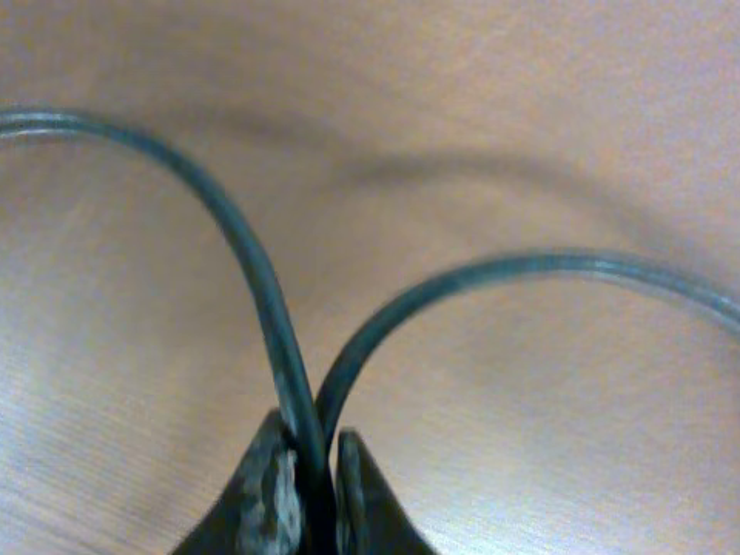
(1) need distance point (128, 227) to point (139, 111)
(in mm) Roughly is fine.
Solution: ~34mm
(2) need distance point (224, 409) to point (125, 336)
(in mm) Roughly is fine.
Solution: ~34mm
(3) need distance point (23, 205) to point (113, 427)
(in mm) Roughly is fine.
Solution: ~67mm
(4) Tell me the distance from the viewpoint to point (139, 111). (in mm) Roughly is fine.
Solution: Point (139, 111) sits about 137mm away.
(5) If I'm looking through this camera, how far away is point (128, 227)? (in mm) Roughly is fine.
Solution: That's 134mm.
